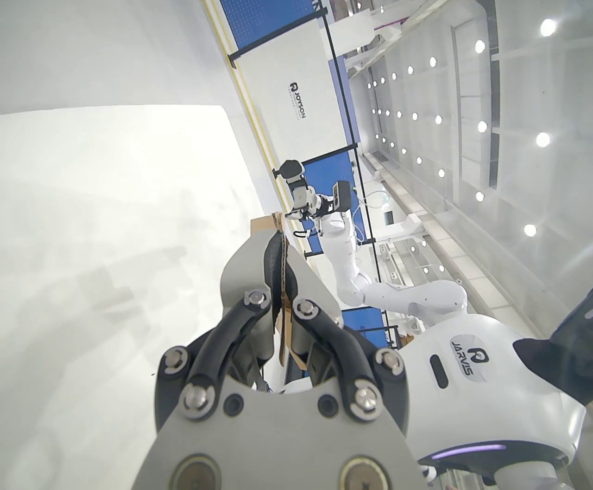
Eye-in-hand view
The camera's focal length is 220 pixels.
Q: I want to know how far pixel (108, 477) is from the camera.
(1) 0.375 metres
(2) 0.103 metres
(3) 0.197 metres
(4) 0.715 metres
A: (3)
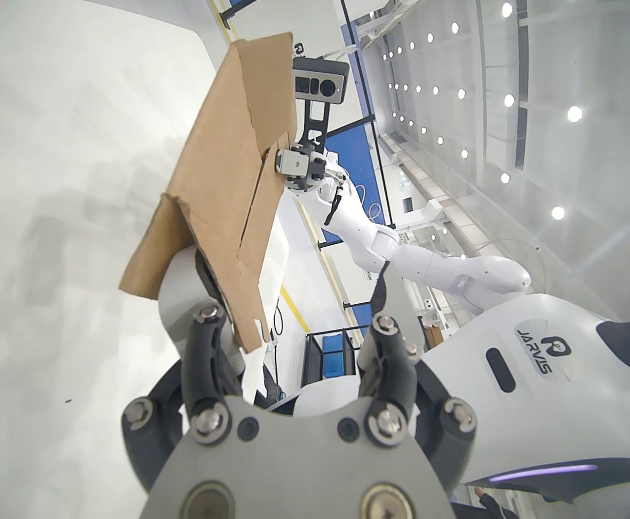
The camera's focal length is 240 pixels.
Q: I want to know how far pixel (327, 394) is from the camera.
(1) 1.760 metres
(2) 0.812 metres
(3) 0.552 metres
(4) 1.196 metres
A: (3)
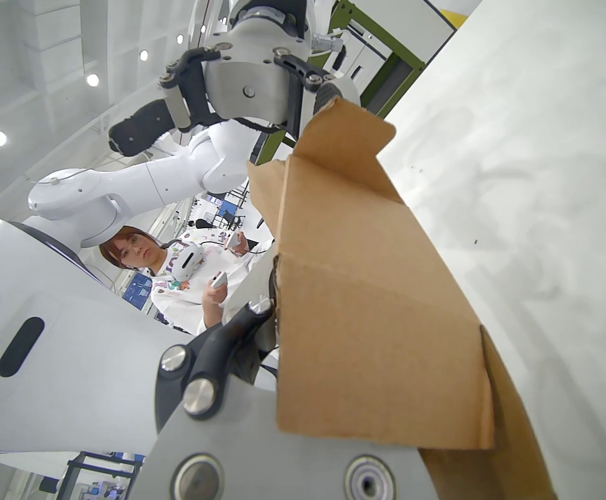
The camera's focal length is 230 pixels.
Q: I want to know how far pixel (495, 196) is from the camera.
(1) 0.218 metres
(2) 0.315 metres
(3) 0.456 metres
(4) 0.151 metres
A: (1)
